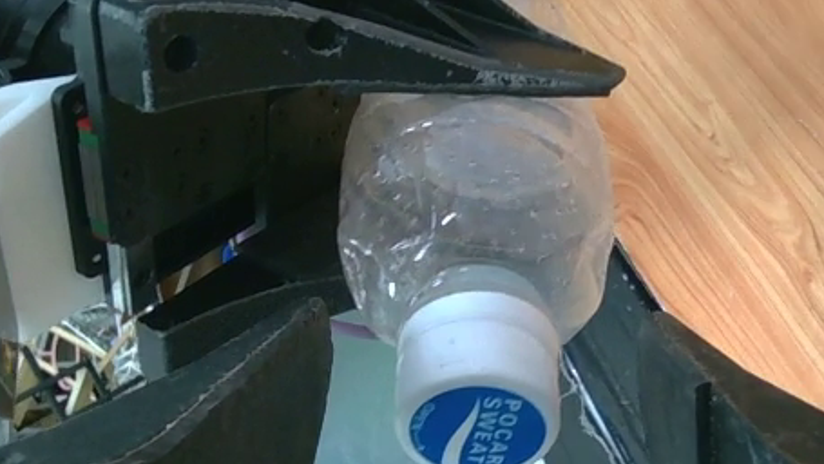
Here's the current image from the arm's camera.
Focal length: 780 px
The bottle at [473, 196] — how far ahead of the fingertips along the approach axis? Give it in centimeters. 2.5 centimetres
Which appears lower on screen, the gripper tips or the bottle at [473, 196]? the gripper tips
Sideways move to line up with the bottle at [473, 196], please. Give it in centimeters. 0.2 centimetres left
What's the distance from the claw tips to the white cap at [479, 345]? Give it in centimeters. 1.6 centimetres
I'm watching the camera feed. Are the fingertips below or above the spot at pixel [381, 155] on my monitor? below
